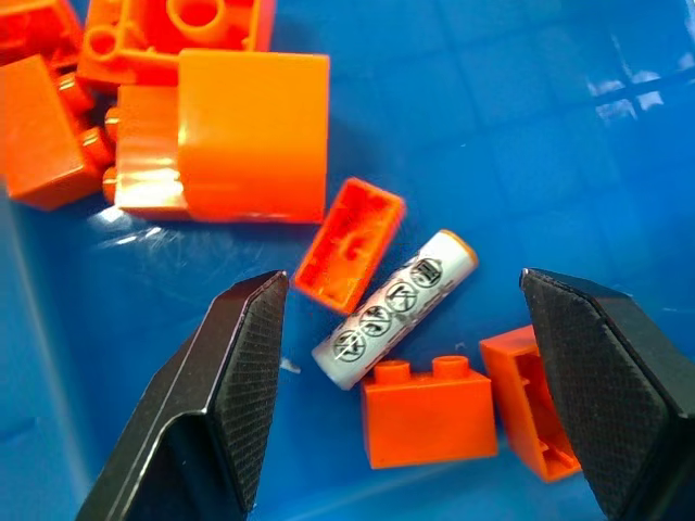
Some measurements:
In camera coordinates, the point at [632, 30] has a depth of 13.7 centimetres.
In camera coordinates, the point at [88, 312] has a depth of 11.0 centimetres.
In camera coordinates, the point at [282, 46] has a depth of 12.5 centimetres.
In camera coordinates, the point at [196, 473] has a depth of 6.1 centimetres.
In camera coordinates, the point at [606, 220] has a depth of 13.0 centimetres.
